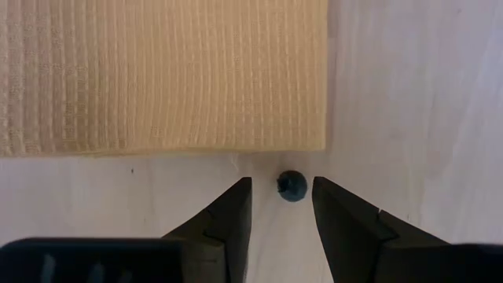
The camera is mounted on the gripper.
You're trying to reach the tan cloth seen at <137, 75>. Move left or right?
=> Left, no doubt.
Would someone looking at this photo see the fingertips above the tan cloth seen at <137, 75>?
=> No.
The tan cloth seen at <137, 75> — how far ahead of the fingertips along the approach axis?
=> 0.6 centimetres more.
